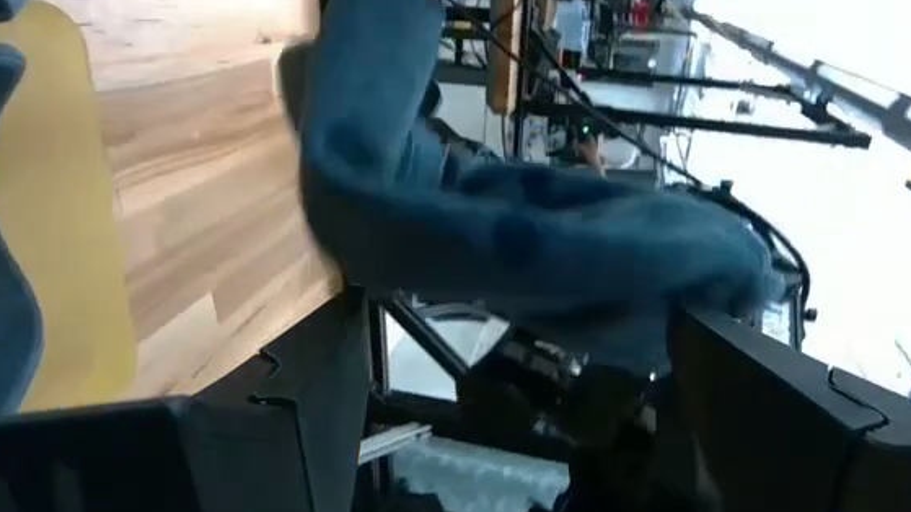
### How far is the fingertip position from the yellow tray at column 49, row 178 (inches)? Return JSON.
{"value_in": 10.9}

